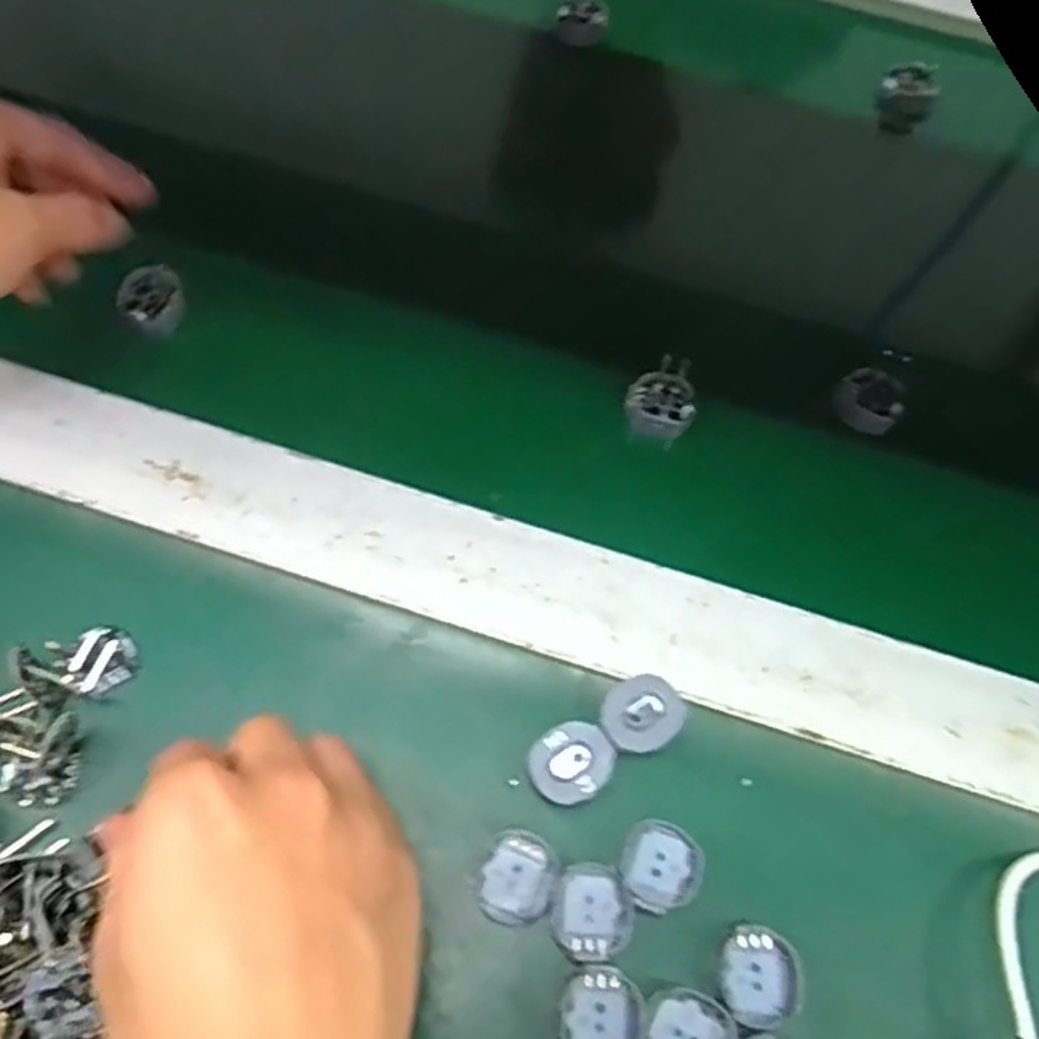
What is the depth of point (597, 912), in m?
0.293
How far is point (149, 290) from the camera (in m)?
0.405
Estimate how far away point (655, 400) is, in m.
0.389
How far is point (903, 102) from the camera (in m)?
0.501
